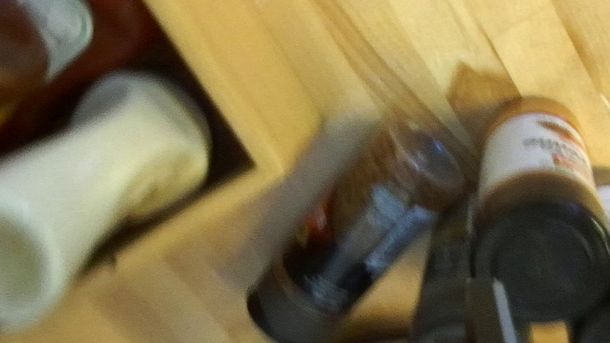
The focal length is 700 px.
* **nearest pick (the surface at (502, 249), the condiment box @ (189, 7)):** The surface at (502, 249)
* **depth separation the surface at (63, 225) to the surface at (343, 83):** 11.3 centimetres
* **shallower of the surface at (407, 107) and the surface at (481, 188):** The surface at (481, 188)
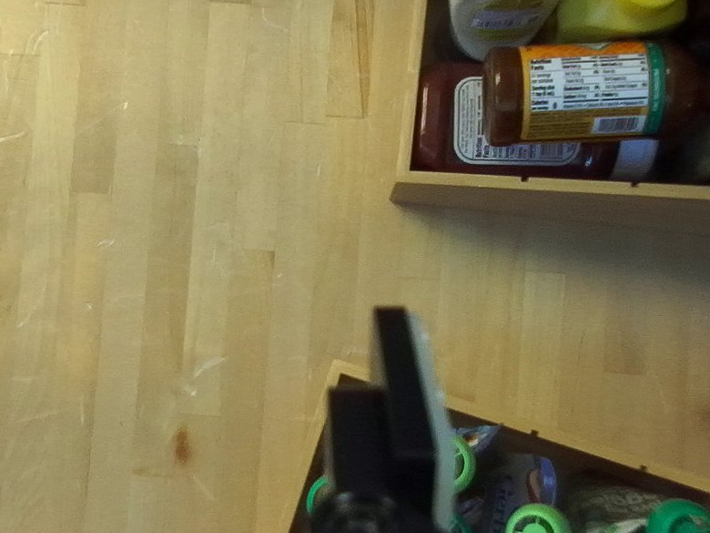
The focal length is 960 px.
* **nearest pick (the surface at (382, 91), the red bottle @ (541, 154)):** The red bottle @ (541, 154)
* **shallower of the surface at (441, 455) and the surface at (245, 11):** The surface at (441, 455)
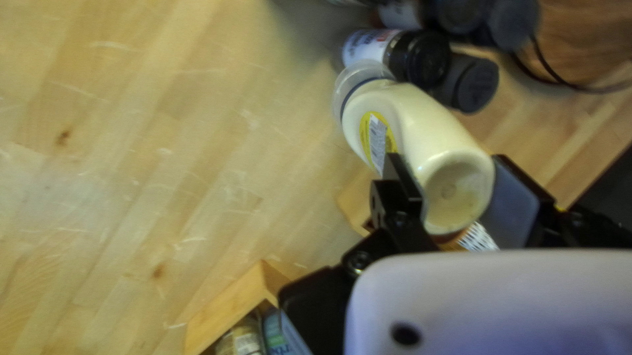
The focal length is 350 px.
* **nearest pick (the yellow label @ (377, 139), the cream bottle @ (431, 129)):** The cream bottle
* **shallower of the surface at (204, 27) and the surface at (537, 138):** The surface at (204, 27)
